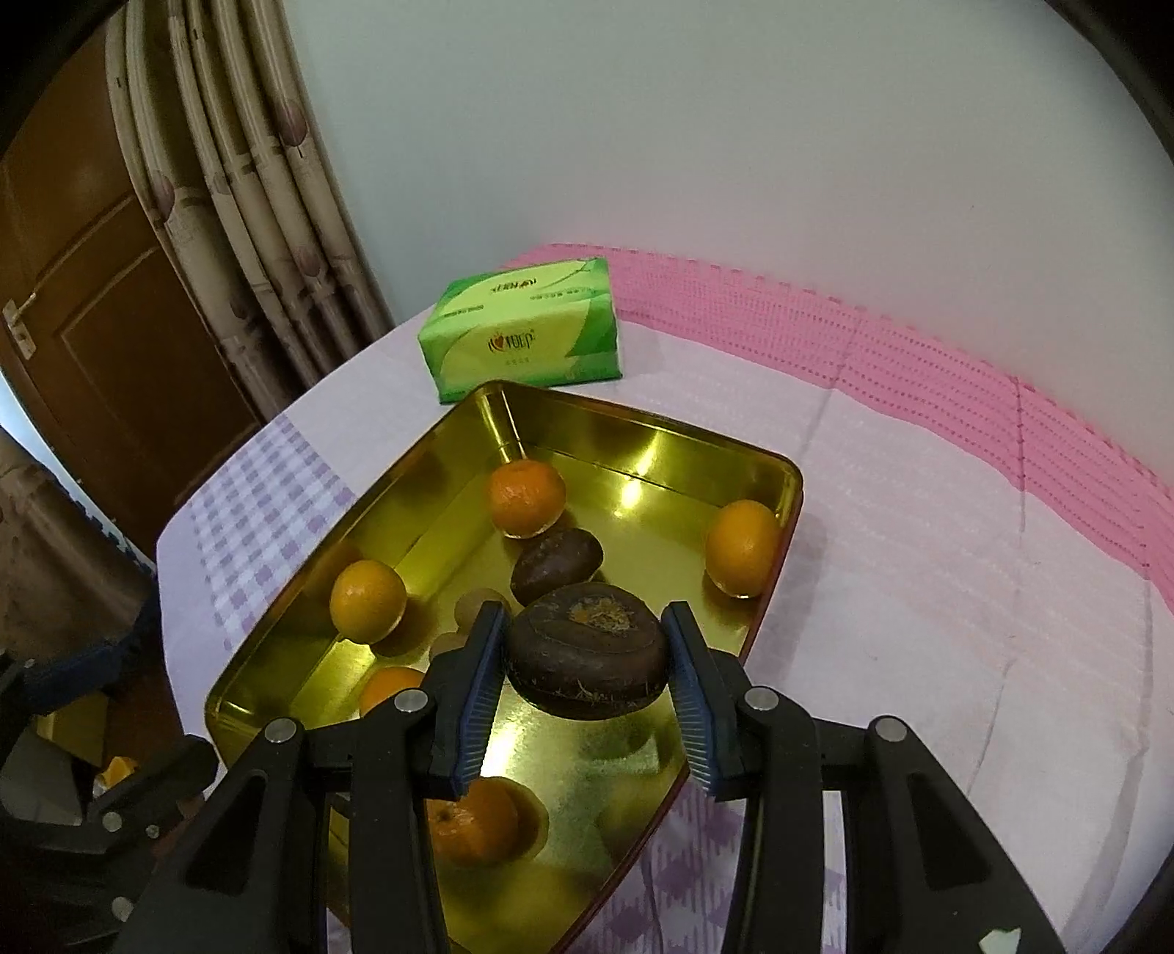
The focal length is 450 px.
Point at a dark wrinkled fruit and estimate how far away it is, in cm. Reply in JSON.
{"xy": [585, 650], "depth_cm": 9.3}
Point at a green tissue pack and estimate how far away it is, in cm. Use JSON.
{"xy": [540, 326], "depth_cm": 26.8}
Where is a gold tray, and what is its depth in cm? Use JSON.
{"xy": [650, 481], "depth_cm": 22.9}
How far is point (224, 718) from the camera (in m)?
0.137
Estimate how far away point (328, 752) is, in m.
0.063
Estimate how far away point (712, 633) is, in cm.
17.7
